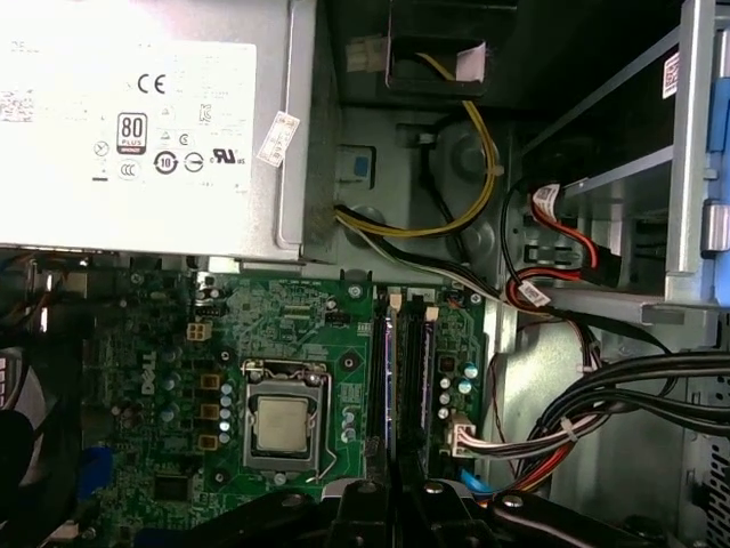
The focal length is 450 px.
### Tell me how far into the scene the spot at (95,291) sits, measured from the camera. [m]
Close to 0.254 metres.

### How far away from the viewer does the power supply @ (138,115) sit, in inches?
Somewhere near 5.1 inches.

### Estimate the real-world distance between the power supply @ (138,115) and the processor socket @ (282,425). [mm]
Around 193 millimetres.

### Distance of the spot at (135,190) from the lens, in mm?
About 131 millimetres from the camera.

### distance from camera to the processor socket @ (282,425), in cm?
The depth is 26.8 centimetres.

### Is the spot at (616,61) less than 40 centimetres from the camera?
Yes.

